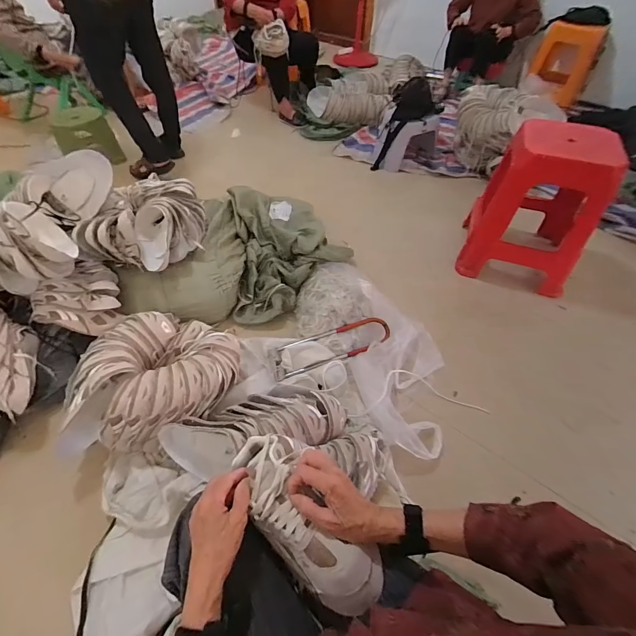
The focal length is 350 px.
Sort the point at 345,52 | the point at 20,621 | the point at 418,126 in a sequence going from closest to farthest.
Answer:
the point at 20,621 < the point at 418,126 < the point at 345,52

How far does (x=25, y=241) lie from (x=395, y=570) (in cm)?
108.6

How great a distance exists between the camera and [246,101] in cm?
215.8

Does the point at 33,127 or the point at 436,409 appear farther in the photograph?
the point at 33,127

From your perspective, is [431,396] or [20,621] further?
[431,396]

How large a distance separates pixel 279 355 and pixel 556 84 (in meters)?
1.90

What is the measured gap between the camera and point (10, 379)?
89.7cm

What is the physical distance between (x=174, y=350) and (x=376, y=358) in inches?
23.39

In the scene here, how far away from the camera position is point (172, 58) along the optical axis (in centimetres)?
219.1

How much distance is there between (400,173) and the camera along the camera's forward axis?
1.70m

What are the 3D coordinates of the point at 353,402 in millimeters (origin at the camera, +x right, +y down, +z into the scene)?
(104, 248, 1018)

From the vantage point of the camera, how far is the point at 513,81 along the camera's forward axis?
6.410 ft

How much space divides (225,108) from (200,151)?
42.6cm

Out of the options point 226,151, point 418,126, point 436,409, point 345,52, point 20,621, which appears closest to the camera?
point 20,621

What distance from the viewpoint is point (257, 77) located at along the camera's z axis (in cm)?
218.5

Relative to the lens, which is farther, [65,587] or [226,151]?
[226,151]

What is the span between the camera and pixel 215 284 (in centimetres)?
112.8

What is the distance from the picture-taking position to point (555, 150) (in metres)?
0.87

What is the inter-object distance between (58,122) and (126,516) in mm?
1678

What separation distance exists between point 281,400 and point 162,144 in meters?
1.54

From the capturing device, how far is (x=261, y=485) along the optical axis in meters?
0.49

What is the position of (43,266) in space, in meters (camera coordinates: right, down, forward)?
(-0.724, -0.137, 0.916)

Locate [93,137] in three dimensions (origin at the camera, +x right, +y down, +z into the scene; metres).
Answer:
(-1.069, -0.859, 1.656)
